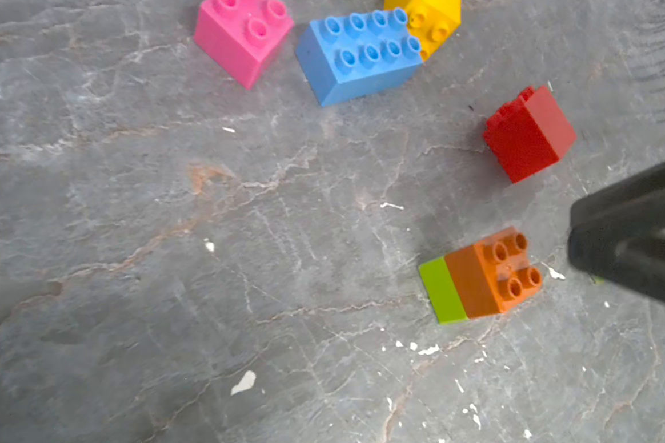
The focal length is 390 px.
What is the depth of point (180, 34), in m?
0.175
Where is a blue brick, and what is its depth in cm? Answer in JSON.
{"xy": [359, 54], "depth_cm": 19.5}
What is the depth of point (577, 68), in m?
0.334
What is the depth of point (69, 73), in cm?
15.0
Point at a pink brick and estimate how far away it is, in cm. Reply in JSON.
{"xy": [244, 23], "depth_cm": 16.8}
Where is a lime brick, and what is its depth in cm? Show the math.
Position in the image: (435, 270)
Endpoints: (430, 261), (454, 322)
Size in the image = sqrt((454 - 430)**2 + (322 - 261)**2) = 66 px
Real size ~ 3.2 cm
Distance = focal length * real size / size in the image = 390 * 3.2 / 66 = 18.9 cm
